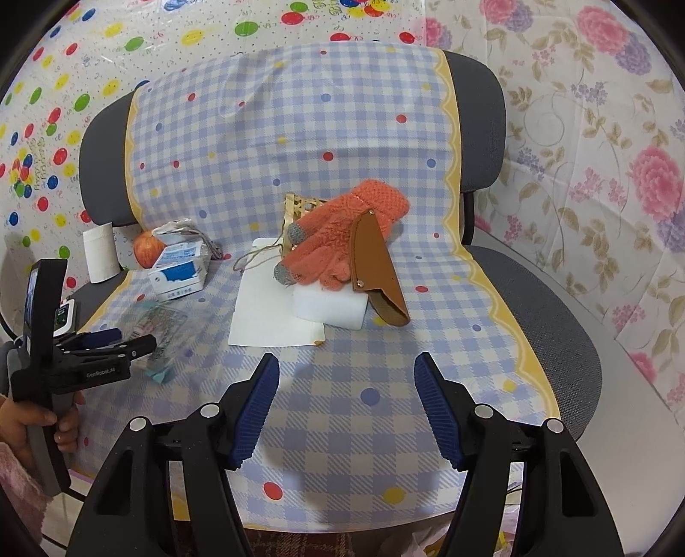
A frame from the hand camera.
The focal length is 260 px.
> is the camera less than 40 cm away from the small teal scrap at <161, 375>
yes
> is the camera less than 48 cm away from the wrapper at <163, 326>
yes
> is the camera less than 8 cm away from the surface at <516, 482>
no
> is the camera less than 3 cm away from the surface at <222, 444>
no
> is the camera less than 60 cm away from the surface at <480, 276>
yes
> is the camera less than 11 cm away from the surface at <413, 448>
no
> how about the surface at <293, 267>, is it farther than 13 cm from the camera
yes
> How far does the surface at <447, 245> lie from the point of view of this shot, in centimeters?
40.2
